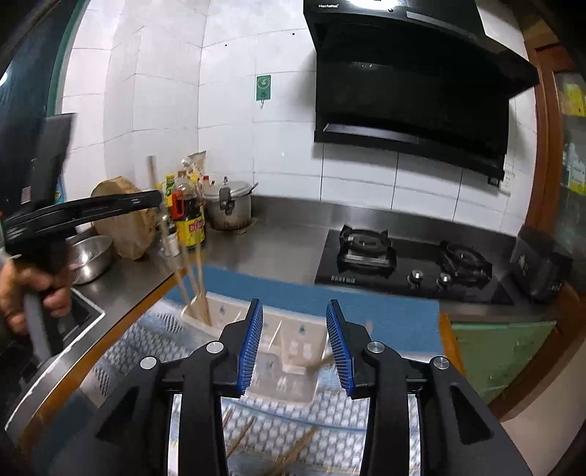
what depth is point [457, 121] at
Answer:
~0.613 m
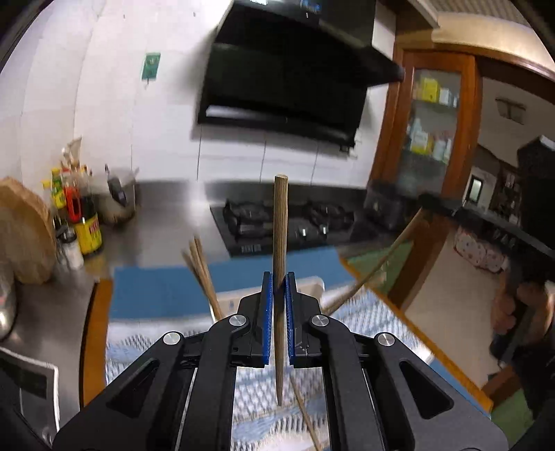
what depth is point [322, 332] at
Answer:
~0.070 m
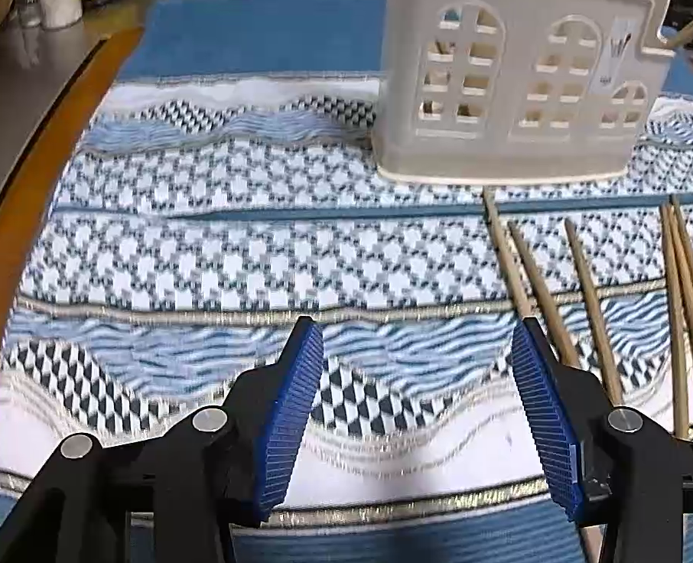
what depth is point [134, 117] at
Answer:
~0.326 m
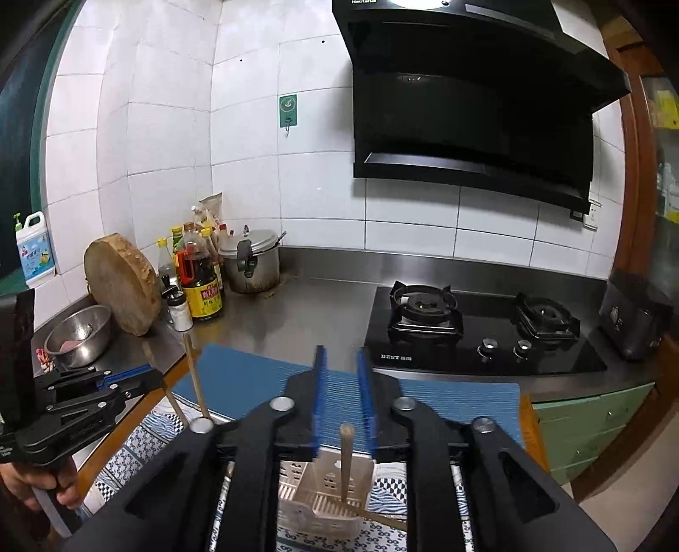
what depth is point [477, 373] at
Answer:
~0.509 m
